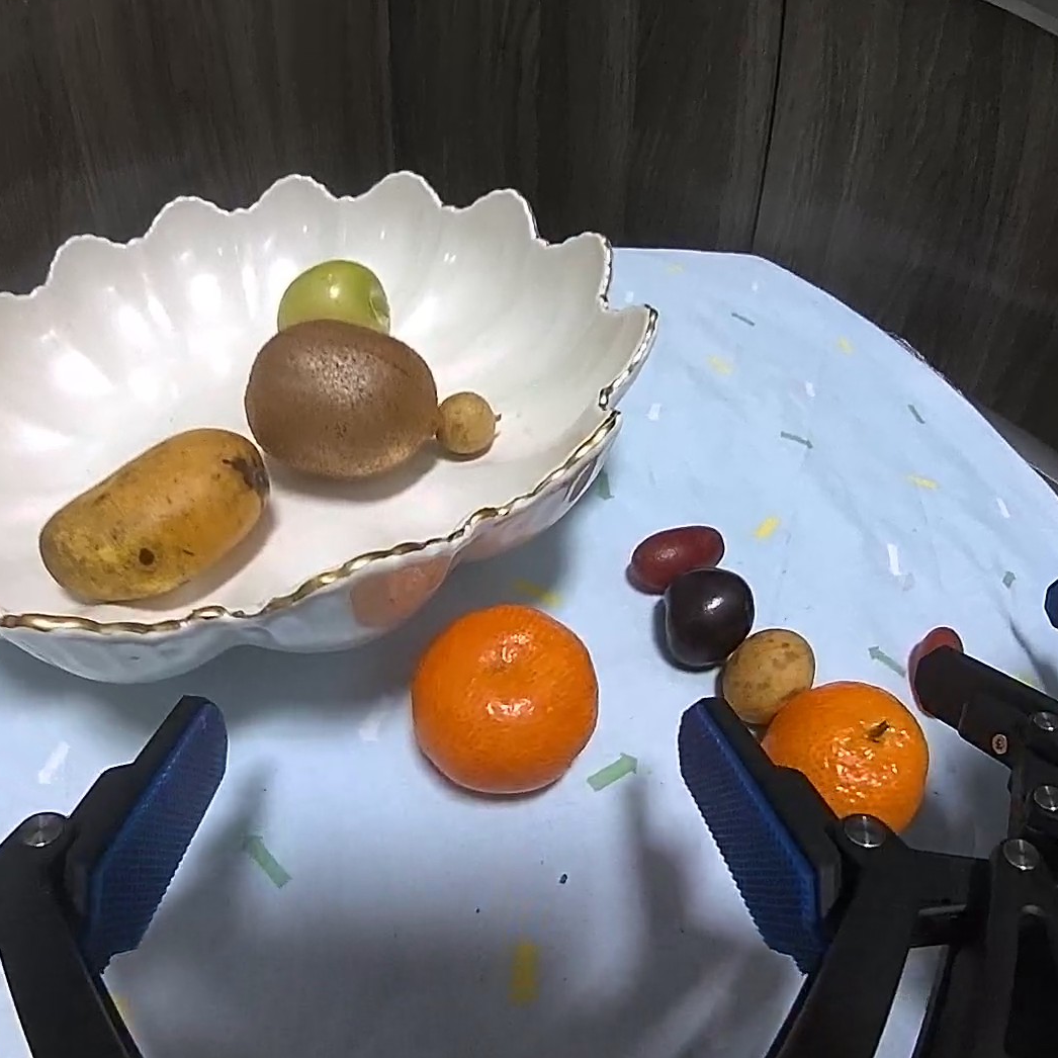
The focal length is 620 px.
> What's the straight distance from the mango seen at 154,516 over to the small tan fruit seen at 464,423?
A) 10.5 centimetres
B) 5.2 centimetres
A
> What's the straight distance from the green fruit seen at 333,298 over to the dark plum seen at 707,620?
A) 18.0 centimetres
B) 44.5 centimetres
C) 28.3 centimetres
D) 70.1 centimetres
A
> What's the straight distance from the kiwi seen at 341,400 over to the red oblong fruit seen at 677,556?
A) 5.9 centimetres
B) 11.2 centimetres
B
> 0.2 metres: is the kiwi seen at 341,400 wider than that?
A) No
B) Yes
A
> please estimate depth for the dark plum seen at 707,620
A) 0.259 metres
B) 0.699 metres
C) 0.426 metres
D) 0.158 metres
D
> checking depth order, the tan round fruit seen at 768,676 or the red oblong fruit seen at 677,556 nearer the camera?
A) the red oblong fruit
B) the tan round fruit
B
